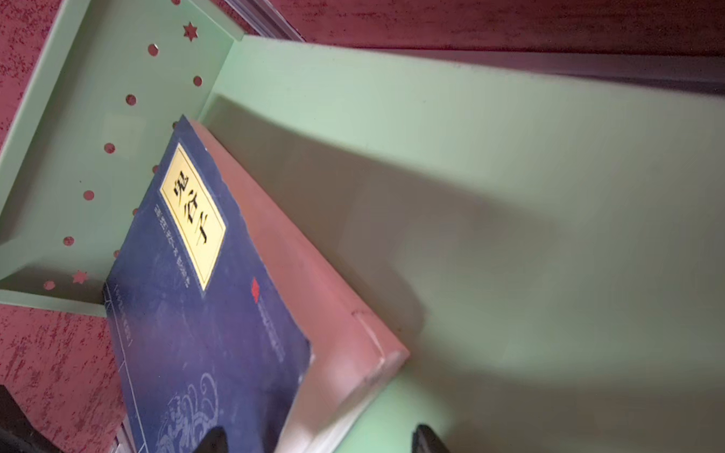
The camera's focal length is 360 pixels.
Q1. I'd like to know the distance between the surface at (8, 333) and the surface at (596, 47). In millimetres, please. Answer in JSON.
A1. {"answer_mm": 830}

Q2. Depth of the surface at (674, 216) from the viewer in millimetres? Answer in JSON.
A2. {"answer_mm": 92}

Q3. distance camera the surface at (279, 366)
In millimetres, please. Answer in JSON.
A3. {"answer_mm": 110}

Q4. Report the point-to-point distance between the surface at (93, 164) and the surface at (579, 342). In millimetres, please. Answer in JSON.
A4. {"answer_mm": 245}

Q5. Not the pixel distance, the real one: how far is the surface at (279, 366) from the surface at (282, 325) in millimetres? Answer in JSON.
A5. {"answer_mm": 12}

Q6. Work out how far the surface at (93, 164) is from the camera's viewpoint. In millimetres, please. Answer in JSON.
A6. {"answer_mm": 198}

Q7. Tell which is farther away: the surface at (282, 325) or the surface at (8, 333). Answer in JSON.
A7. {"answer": "surface at (8, 333)"}

